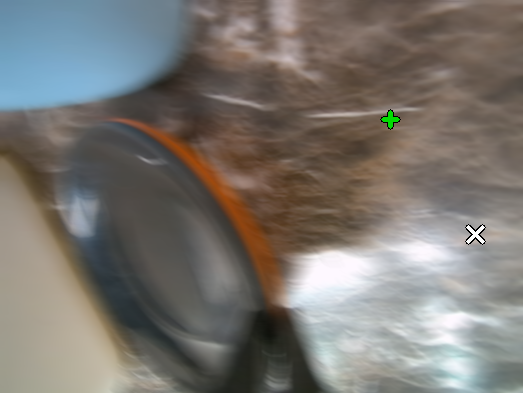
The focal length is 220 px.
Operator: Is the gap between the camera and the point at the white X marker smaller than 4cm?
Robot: No.
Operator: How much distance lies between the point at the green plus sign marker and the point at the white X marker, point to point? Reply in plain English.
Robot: I get 5.4cm.
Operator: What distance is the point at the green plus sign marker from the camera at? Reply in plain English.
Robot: The camera is 8.0cm from the point at the green plus sign marker.
